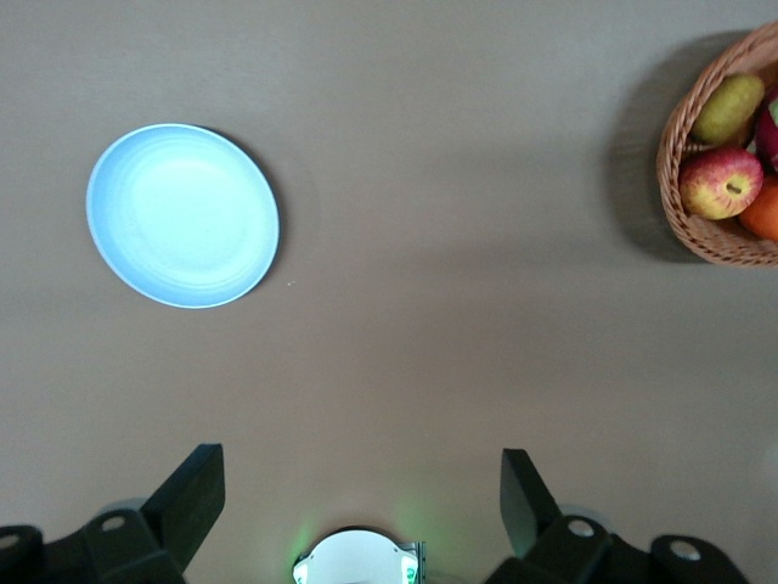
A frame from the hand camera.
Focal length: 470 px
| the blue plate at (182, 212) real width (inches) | 7.8 |
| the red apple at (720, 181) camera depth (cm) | 46.8 |
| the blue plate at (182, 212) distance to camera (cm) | 51.6 |
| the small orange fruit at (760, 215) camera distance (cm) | 50.0 |
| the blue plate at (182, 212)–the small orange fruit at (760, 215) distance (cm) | 62.5 |
